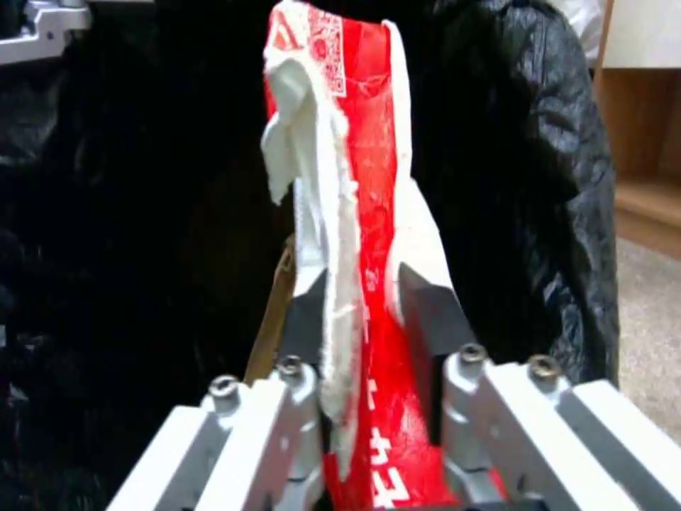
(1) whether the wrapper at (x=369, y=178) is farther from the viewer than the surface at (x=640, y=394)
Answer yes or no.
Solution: no
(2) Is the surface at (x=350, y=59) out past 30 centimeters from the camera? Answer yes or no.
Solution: no
